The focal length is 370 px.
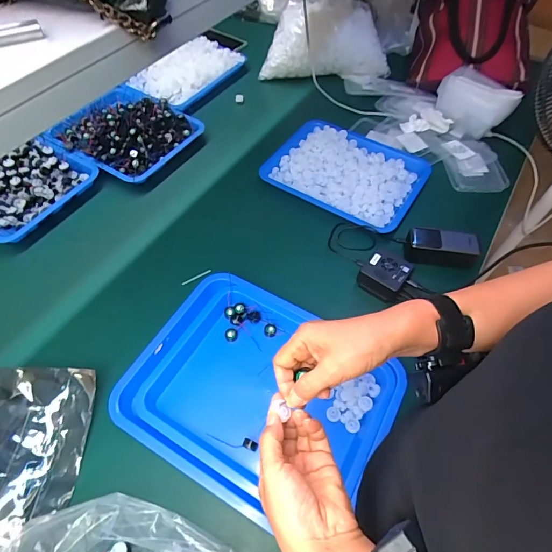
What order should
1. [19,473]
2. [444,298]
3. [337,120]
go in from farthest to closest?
[337,120] → [19,473] → [444,298]

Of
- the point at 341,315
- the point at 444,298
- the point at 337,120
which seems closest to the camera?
the point at 444,298

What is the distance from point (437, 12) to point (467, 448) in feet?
3.66

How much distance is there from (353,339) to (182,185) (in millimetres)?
682

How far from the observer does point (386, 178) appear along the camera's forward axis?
2.697 ft

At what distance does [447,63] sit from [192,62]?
2.095ft

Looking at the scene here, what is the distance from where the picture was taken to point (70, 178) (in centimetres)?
81.3

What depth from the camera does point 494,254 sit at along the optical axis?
42.08 inches

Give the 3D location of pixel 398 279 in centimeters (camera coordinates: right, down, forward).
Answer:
(21.7, 0.6, 65.8)

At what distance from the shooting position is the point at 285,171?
0.83m

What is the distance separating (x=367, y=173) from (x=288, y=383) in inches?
23.66

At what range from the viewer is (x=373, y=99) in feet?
3.11

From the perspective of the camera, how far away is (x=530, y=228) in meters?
1.01

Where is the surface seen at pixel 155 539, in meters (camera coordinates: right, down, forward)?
(-0.150, 0.326, 0.460)

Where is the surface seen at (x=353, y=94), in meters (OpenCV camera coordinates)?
(0.196, -0.456, 0.935)

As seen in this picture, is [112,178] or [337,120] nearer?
[112,178]

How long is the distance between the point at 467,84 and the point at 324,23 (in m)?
0.36

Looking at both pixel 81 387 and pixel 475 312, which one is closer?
pixel 475 312

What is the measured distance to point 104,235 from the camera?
2.700ft

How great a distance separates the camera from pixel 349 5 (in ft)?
2.98

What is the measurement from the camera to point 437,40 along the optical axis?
99.1 centimetres

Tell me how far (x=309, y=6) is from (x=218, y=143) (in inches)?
15.19

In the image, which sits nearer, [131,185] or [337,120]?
[131,185]
